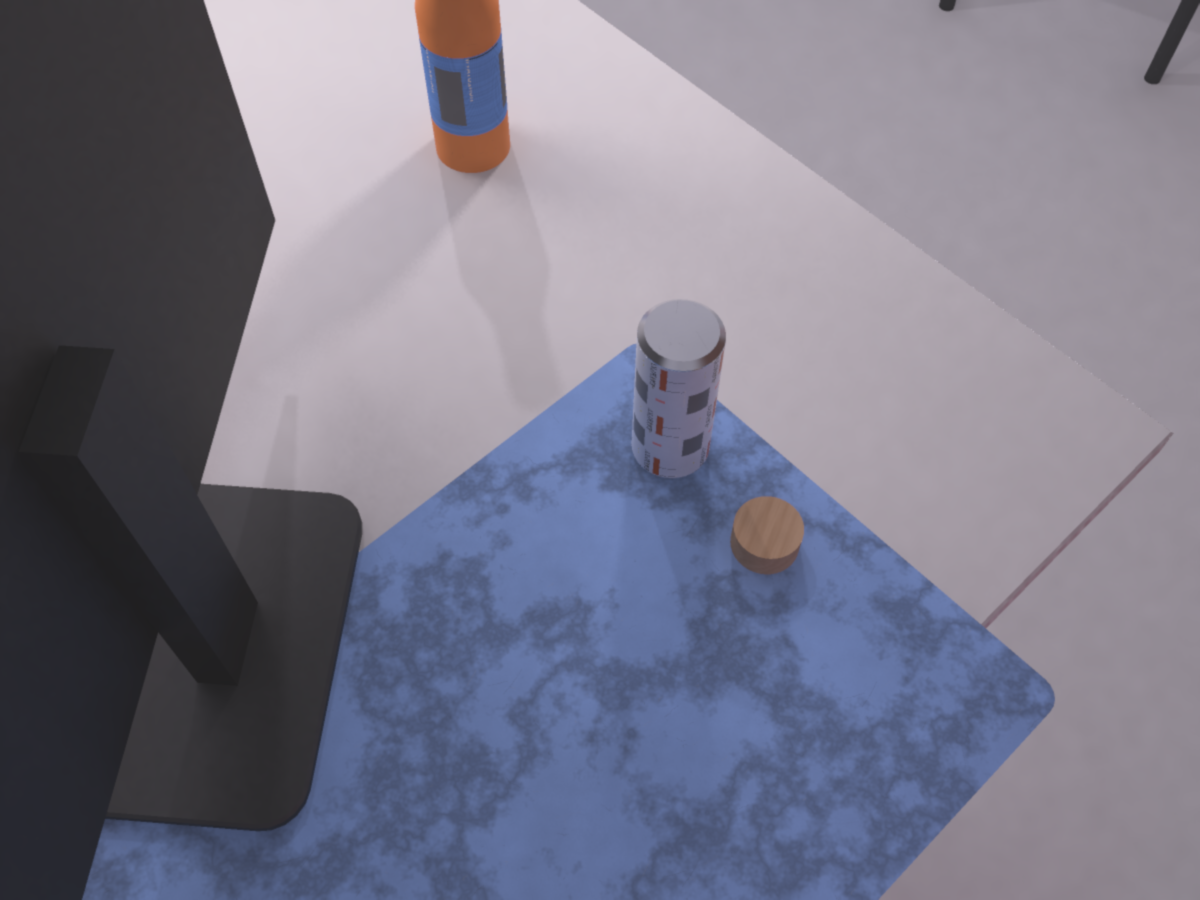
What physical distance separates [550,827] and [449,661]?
120 mm

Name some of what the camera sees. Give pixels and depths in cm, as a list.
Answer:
- monitor (96, 477): 53.3 cm
- can (676, 386): 73.4 cm

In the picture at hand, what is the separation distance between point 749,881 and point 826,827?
0.181 feet

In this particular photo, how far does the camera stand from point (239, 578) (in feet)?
2.41

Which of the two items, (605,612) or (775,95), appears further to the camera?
(775,95)

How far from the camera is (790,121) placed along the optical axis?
208.7cm

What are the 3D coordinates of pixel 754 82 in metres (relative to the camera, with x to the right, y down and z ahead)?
(0.268, -0.637, 2.136)

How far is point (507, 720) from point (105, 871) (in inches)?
9.48

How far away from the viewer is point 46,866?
0.57 meters

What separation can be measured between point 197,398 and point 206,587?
0.374ft

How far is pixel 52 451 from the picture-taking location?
0.52 meters

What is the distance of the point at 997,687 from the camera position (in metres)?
0.76

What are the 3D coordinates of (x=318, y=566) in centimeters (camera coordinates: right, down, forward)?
(-17.9, 7.4, 78.6)

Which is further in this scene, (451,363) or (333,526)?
(451,363)

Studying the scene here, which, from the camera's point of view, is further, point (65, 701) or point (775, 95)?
point (775, 95)

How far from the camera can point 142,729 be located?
730mm

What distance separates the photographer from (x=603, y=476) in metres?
0.83

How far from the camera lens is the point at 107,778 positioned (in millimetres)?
630
